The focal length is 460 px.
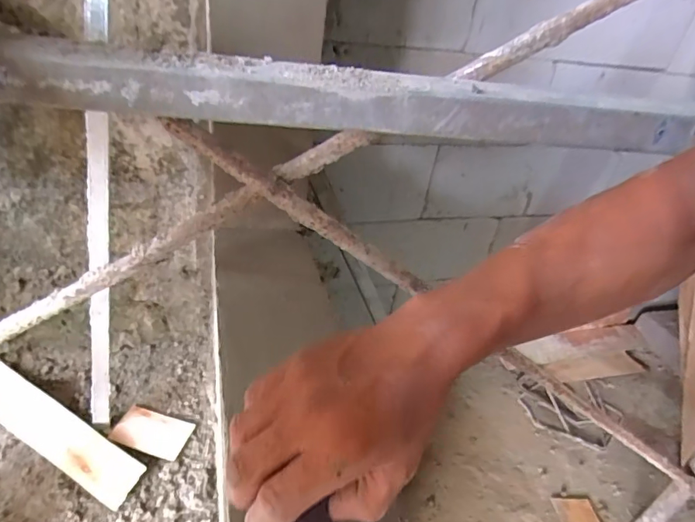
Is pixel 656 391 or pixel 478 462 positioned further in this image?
pixel 656 391

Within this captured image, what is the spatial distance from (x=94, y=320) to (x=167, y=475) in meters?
0.388

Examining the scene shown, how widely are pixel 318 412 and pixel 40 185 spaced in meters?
1.001

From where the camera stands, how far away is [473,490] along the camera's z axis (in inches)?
43.86

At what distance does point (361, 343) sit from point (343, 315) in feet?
3.219

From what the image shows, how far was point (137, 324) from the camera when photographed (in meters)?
1.225

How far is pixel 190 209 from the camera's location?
108.4 cm

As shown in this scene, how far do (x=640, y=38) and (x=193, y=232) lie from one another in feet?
3.640

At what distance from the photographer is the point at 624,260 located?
31.5 centimetres

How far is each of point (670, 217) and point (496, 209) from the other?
957 millimetres

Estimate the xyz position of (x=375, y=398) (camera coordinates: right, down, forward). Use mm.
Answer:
(15, 76, 253)

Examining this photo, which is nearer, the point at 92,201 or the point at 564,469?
the point at 92,201

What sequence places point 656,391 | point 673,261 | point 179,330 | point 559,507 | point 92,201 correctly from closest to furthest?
1. point 673,261
2. point 92,201
3. point 559,507
4. point 179,330
5. point 656,391

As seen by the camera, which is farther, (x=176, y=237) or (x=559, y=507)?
(x=559, y=507)

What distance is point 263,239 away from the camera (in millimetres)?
659

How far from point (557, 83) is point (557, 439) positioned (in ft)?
3.043

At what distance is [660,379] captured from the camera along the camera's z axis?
1.513 meters

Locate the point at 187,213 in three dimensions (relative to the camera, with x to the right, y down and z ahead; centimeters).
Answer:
(-39.0, -11.5, 110.2)

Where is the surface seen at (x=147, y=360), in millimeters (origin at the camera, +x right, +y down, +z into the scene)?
(-562, 278, 1255)

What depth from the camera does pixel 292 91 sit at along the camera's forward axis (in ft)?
1.127

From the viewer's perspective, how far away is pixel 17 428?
1065 mm

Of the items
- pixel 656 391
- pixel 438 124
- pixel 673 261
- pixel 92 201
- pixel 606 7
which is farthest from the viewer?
pixel 656 391

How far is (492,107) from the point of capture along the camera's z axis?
0.376m
